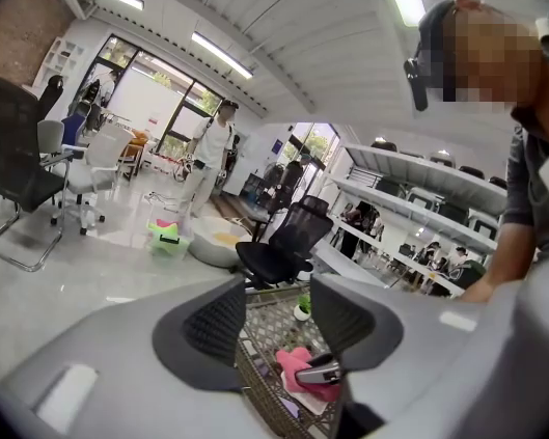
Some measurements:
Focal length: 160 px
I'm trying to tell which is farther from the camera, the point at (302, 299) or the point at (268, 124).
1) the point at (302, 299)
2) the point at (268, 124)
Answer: 2
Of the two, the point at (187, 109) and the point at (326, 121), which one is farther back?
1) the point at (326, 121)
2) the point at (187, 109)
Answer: 2
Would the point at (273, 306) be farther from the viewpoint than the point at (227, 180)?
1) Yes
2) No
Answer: 2
